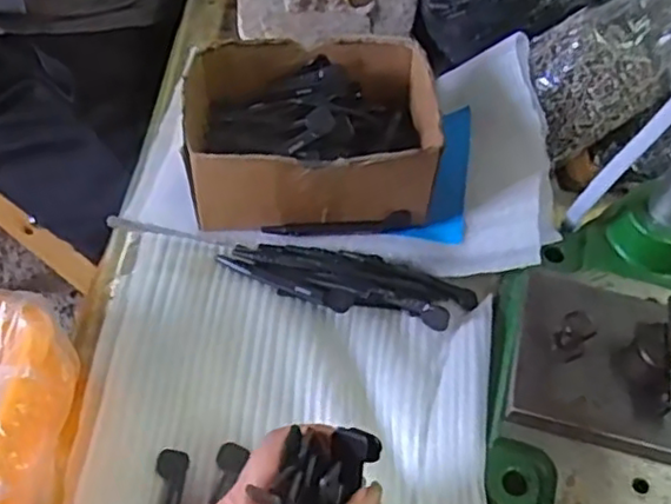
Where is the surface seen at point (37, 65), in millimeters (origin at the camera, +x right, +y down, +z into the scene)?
(-276, -170, 692)

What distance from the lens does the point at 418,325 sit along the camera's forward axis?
46.6 centimetres

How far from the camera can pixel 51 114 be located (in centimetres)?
69.8

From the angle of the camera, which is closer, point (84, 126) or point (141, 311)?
point (141, 311)

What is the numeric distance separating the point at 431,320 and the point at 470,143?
5.90 inches

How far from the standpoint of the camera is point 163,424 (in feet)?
1.33

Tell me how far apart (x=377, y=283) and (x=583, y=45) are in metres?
0.22

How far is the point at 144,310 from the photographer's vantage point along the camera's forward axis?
1.488 feet

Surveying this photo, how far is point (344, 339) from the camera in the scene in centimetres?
45.6

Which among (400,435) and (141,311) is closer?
(400,435)

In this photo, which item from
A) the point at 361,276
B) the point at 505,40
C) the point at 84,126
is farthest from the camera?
the point at 84,126

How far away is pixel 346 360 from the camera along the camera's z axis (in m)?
0.44

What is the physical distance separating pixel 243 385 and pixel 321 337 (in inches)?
2.34

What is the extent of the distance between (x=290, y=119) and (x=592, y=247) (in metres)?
0.22

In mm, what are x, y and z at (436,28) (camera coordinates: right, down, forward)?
(77, -172, 609)

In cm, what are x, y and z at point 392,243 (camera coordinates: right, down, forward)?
(3.7, -0.4, 50.1)

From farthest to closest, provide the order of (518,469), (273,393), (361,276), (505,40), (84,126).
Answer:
(84,126)
(505,40)
(361,276)
(273,393)
(518,469)

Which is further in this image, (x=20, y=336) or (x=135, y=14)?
(x=135, y=14)

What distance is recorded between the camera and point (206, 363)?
1.431 feet

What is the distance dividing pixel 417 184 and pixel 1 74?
437 millimetres

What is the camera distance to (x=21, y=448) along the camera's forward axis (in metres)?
0.36

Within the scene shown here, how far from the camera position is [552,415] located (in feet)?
1.26

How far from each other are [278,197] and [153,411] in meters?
0.16
